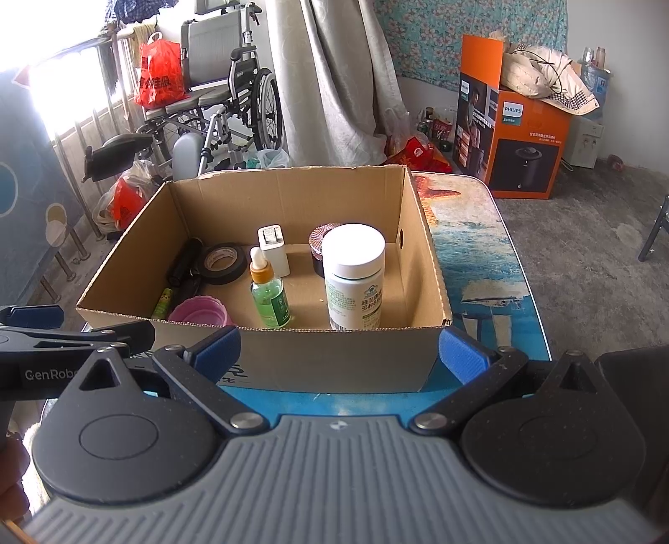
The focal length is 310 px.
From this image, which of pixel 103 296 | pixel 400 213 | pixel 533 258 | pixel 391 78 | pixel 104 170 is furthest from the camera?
pixel 391 78

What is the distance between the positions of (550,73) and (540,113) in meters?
0.23

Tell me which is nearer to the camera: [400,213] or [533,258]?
[400,213]

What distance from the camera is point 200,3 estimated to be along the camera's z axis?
1.25 metres

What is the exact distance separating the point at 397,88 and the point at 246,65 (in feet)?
2.44

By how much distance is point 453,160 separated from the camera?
167.9cm

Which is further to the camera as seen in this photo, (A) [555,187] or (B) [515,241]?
(A) [555,187]

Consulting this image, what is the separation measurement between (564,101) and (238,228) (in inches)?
55.24

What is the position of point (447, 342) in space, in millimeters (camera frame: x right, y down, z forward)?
(42, 34, 112)

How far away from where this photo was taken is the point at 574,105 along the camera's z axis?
954 mm

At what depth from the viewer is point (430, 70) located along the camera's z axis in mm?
1628

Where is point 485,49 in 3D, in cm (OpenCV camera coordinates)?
(63.7, -89.4, 103.0)

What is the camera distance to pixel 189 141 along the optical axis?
1.04m

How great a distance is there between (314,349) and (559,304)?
104.4 cm

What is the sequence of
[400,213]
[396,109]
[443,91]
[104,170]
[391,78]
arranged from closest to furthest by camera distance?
[400,213] → [104,170] → [391,78] → [396,109] → [443,91]

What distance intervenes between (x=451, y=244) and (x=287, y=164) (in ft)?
3.54

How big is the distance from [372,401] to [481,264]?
235 mm

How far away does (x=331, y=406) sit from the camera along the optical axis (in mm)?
262

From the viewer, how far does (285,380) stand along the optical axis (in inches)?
9.89

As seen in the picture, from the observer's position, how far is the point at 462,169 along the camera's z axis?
5.157 feet

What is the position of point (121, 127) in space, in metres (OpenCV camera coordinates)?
(-1.299, -0.760, 1.417)

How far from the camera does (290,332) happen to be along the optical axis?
19.1cm

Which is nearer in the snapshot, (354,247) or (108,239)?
(354,247)
